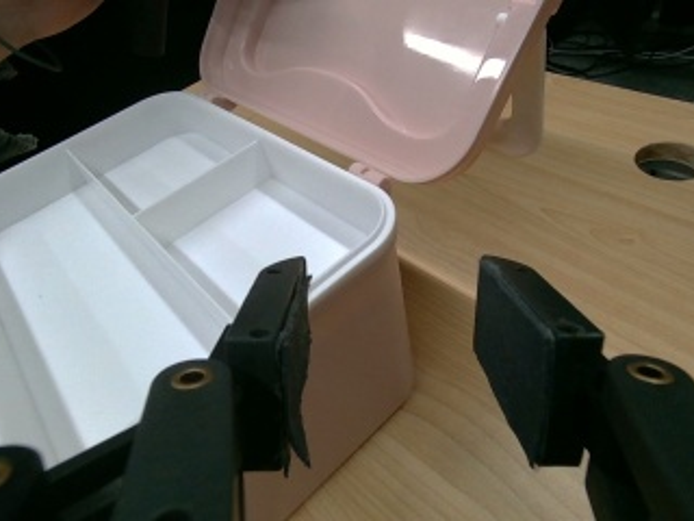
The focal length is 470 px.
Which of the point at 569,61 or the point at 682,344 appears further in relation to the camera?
the point at 569,61

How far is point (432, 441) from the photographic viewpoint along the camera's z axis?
250 mm

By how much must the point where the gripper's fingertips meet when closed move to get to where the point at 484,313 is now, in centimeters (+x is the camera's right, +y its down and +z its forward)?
(1.8, 0.4, -1.6)

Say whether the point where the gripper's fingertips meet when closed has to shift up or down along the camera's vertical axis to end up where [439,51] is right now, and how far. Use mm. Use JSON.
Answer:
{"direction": "up", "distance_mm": 113}

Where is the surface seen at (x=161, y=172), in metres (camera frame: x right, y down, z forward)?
(-0.113, -0.054, 0.289)

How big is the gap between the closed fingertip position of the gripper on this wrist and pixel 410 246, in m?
0.243

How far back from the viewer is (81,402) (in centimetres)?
18.5

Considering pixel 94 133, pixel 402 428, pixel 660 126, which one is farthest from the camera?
pixel 660 126

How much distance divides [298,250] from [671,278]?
0.236m

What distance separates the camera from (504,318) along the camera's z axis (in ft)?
0.283

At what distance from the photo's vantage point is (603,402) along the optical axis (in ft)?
0.217

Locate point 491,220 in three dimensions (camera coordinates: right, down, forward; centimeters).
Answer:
(10.9, -3.0, 35.4)

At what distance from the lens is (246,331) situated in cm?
7.4

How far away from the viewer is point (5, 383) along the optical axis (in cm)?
17.7

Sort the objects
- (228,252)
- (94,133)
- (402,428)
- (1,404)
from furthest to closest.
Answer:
(94,133), (402,428), (228,252), (1,404)

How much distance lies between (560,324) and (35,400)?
7.82 inches

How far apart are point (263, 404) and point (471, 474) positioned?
0.650 ft

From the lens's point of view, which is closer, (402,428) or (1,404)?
(1,404)

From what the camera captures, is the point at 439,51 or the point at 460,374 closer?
the point at 439,51

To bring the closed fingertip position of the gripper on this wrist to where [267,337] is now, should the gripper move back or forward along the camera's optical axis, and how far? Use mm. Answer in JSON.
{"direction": "back", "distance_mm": 40}

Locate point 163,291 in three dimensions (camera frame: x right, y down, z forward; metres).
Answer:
(-0.083, 0.014, 0.215)

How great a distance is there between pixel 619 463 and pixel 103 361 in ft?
0.637

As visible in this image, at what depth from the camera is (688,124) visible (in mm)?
383

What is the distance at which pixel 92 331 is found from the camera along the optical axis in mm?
210

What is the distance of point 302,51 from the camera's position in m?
0.294

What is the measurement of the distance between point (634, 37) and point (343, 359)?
1960 millimetres
